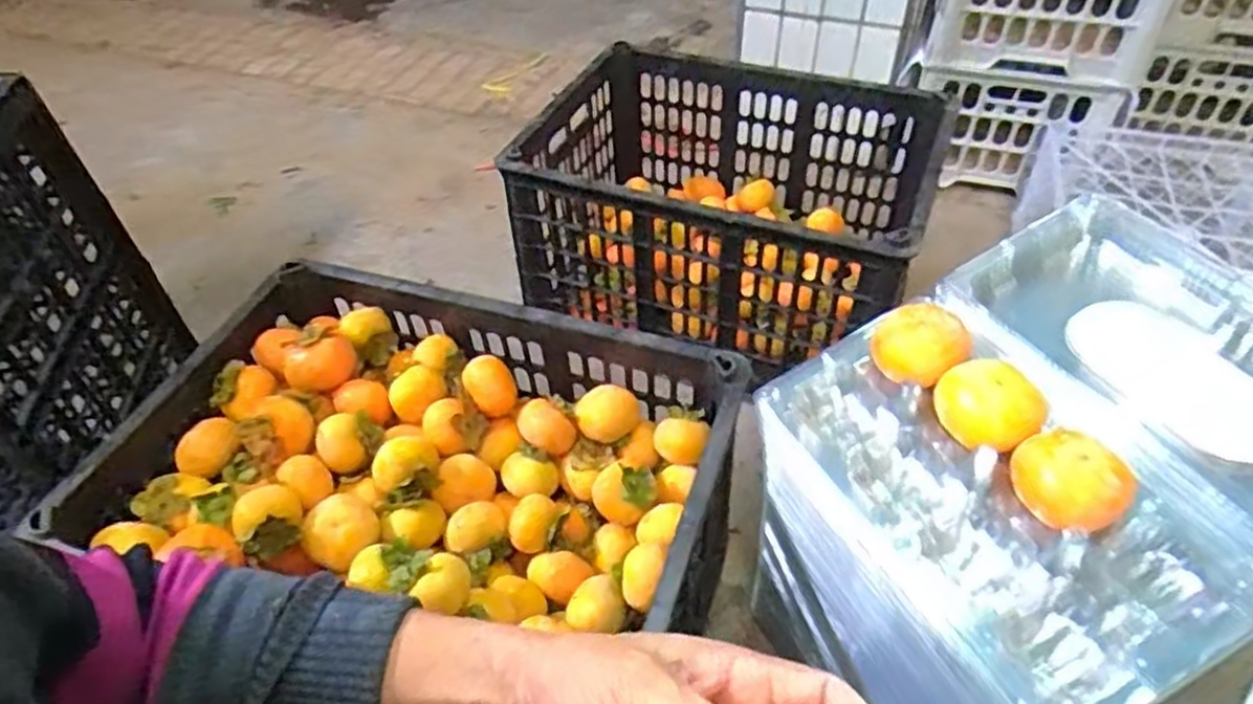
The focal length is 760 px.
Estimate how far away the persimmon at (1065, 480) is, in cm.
41.9
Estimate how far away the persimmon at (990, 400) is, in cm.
46.0
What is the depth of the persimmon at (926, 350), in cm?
49.7
